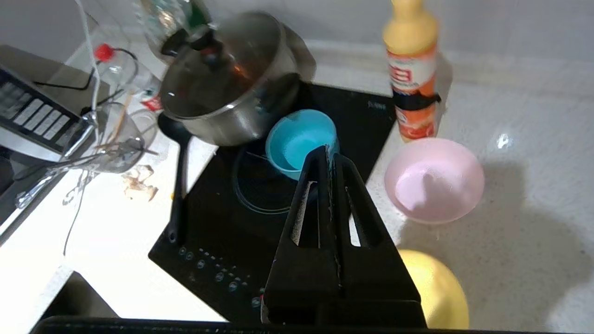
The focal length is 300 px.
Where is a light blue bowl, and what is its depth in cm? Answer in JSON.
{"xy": [299, 141], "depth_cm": 52.2}
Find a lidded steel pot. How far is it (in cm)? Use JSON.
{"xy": [227, 78], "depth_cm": 54.4}
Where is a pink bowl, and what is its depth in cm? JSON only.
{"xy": [434, 178], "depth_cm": 43.3}
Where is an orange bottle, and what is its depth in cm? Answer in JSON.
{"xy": [413, 69], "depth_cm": 33.7}
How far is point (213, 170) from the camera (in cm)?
57.8
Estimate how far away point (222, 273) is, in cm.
46.9
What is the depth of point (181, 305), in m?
0.47
